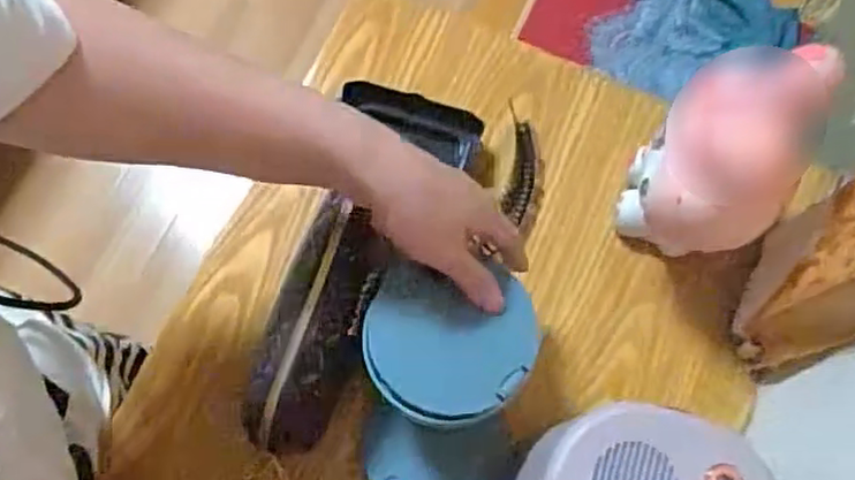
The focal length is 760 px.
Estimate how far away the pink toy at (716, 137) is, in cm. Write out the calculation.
Edge pixels: (772, 48), (677, 258)
Actual span ~ 14.3 cm
Span in the image = sqrt((772 - 677)**2 + (258 - 48)**2) = 230 px
Distance from the camera = focal length * actual span / span in the image = 760 * 14.3 / 230 = 47.3 cm
